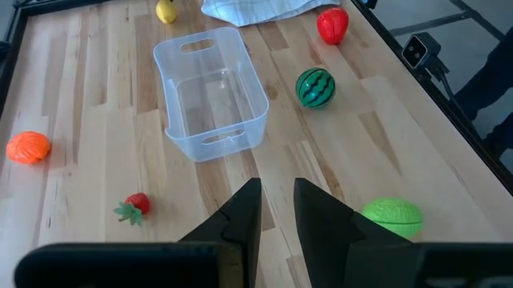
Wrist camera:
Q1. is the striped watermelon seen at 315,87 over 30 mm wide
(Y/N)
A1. Y

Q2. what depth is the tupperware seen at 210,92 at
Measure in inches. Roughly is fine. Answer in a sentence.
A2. From the lens, the tupperware seen at 210,92 is about 18 in away.

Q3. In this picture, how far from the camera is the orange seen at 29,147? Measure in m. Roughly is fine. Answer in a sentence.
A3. The range from the camera to the orange seen at 29,147 is 0.39 m.

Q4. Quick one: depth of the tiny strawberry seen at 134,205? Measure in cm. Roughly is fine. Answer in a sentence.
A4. The tiny strawberry seen at 134,205 has a depth from the camera of 33 cm.

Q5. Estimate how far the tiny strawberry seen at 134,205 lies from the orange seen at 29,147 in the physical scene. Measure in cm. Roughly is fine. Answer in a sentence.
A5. The distance of the orange seen at 29,147 from the tiny strawberry seen at 134,205 is about 21 cm.

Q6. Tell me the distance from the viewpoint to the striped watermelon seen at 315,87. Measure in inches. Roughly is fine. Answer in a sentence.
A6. Relative to the camera, the striped watermelon seen at 315,87 sits at a depth of 16 in.

